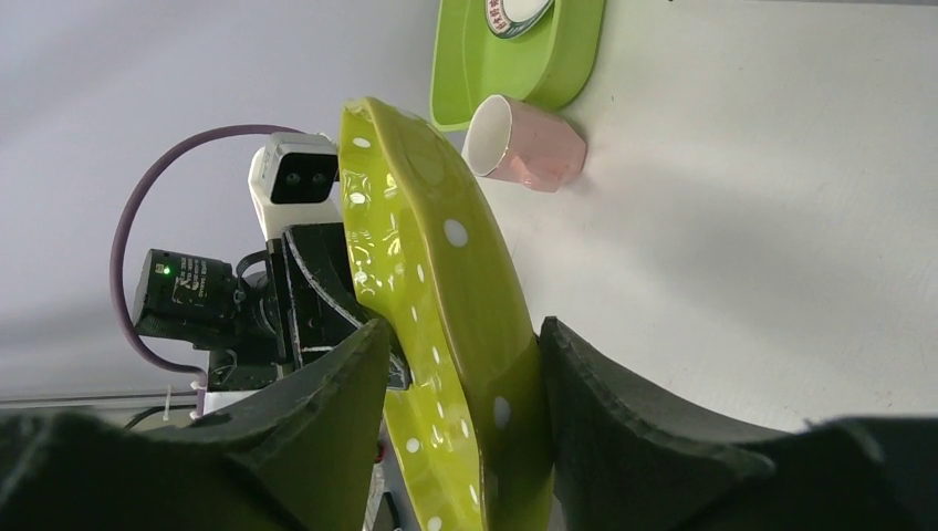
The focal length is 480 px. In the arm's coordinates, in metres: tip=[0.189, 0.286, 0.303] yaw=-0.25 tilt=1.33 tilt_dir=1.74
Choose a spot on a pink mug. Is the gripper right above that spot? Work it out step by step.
Pink mug: at (522, 148)
Where the gripper would land: (865, 347)
Gap right in the picture: about -0.210 m
Gap up in the picture: about 0.195 m
Picture right, in the arm's axes = (cos(yaw), sin(yaw)) = (cos(-0.25), sin(-0.25)) = (0.969, -0.247)
Picture up, in the arm's axes = (-sin(yaw), cos(yaw)) = (0.247, 0.969)
Move = gap right * picture right + gap up * picture up = -0.210 * (0.969, -0.247) + 0.195 * (0.247, 0.969) = (-0.155, 0.241) m
Goal = tip + move = (0.189, 0.286) + (-0.155, 0.241) = (0.034, 0.527) m
Length of the move = sqrt((-0.155)^2 + 0.241^2) = 0.287 m
Lined up (within 0.02 m)? 0.287 >= 0.02, so no
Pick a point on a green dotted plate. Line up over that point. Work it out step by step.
Green dotted plate: at (435, 277)
Where the gripper would land: (865, 347)
Gap right in the picture: about 0.020 m, ignoring height (the point only appears left of the landing spot because of the viewpoint)
Gap up in the picture: about 0.010 m
Picture right, in the arm's axes = (cos(yaw), sin(yaw)) = (cos(-0.25), sin(-0.25)) = (0.969, -0.247)
Picture up, in the arm's axes = (-sin(yaw), cos(yaw)) = (0.247, 0.969)
Move = gap right * picture right + gap up * picture up = 0.020 * (0.969, -0.247) + 0.010 * (0.247, 0.969) = (0.022, 0.005) m
Goal = tip + move = (0.189, 0.286) + (0.022, 0.005) = (0.211, 0.291) m
Length of the move = sqrt(0.022^2 + 0.005^2) = 0.023 m
Lined up before moving (within 0.02 m)? 0.023 >= 0.02, so no
